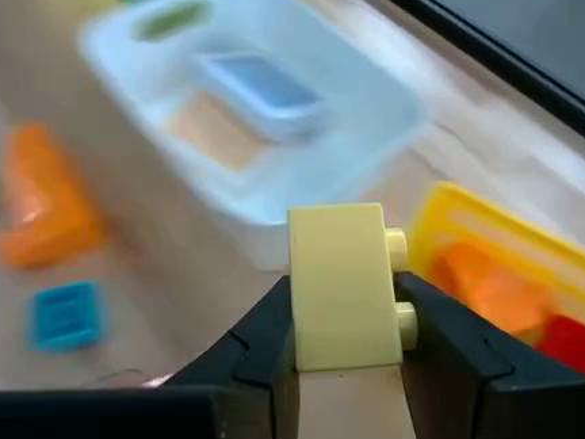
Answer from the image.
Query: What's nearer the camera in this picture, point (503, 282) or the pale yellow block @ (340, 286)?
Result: The pale yellow block @ (340, 286)
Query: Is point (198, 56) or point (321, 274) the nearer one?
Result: Point (321, 274)
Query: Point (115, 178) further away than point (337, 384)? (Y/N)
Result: Y
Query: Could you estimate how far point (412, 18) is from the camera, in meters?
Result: Around 0.442 metres
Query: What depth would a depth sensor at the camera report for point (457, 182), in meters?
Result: Around 0.341 metres
